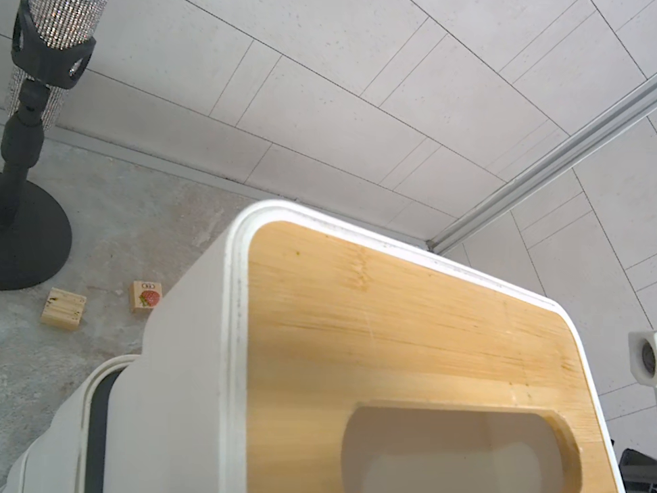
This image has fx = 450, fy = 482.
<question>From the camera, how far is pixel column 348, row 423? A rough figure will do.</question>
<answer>12 centimeters</answer>
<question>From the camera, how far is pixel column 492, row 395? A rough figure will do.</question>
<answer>14 centimeters</answer>
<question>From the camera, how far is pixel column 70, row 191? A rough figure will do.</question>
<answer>52 centimeters</answer>
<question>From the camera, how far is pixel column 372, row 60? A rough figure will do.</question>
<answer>57 centimeters</answer>
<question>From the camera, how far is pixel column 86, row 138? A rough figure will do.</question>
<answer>56 centimeters</answer>
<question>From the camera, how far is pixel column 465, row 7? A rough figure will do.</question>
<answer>53 centimeters</answer>
